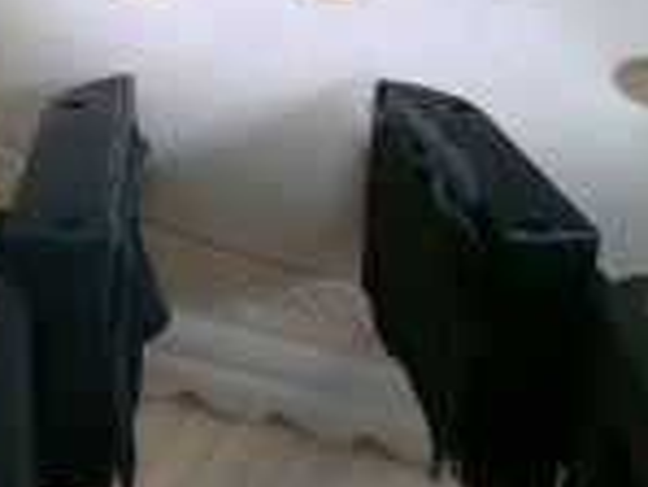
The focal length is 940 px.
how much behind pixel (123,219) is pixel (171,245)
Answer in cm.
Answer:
About 2.9 cm
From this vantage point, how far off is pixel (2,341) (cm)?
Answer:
About 6.6 cm
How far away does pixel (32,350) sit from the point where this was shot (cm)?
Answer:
About 6.6 cm
